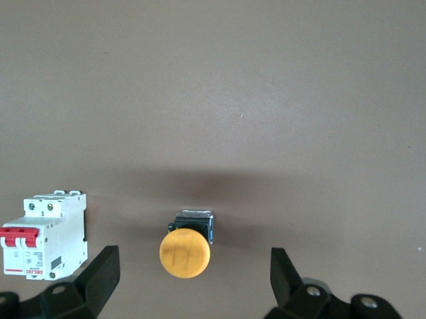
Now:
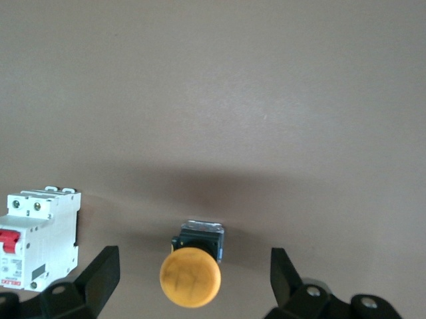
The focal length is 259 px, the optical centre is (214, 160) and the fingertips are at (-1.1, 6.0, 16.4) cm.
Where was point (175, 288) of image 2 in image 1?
[173, 262]
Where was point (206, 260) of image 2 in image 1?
[196, 237]
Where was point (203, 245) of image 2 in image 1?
[194, 227]
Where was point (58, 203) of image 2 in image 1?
[67, 203]
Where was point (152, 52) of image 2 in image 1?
[139, 65]
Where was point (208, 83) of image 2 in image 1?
[189, 89]
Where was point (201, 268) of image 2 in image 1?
[192, 244]
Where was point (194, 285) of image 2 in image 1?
[188, 258]
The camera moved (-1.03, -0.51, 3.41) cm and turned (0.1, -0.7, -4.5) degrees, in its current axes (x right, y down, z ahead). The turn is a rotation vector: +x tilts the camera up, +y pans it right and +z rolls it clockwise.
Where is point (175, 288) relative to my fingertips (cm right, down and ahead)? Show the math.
In image 1: (173, 262)
Lens distortion: small
Without the rotation = (173, 262) rotated by (-0.1, 0.7, 4.5) degrees = (168, 259)
Parallax in y = 259 - 288 = -29 px
Pixels from centre = 259 - 160 = 99 px
Depth = (focal length × move down - pixels from centre × move ahead) / parallax = (259 × (-0.51) - 99 × 3.41) / (-29) = (-132.09 - 337.59) / (-29) = -469.68 / (-29) = 16.2 cm
Right of the camera = (x - centre x) × depth / focal length = (175 - 214) × 16.2 / 259 = -2.4 cm
Down from the camera = (y - centre y) × depth / focal length = (288 - 160) × 16.2 / 259 = 8.0 cm
Offset = (right, down, depth) - fingertips = (-2.4, 8.0, 16.2) - (-1.1, 6.0, 16.4) = (-1.3, 2.0, -0.2) cm
If I closed now, would that point be between the fingertips? no
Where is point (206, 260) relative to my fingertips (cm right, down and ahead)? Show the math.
In image 1: (196, 237)
Lens distortion: small
Without the rotation = (196, 237) rotated by (-0.1, 0.7, 4.5) degrees = (193, 236)
Parallax in y = 236 - 260 = -24 px
Pixels from centre = 236 - 160 = 76 px
Depth = (focal length × move down - pixels from centre × move ahead) / parallax = (259 × (-0.51) - 76 × 3.41) / (-24) = (-132.09 - 259.16) / (-24) = -391.25 / (-24) = 16.3 cm
Right of the camera = (x - centre x) × depth / focal length = (206 - 214) × 16.3 / 259 = -0.5 cm
Down from the camera = (y - centre y) × depth / focal length = (260 - 160) × 16.3 / 259 = 6.3 cm
Offset = (right, down, depth) - fingertips = (-0.5, 6.3, 16.3) - (-1.1, 6.0, 16.4) = (0.6, 0.3, -0.1) cm
If I closed now, would that point be between the fingertips? yes
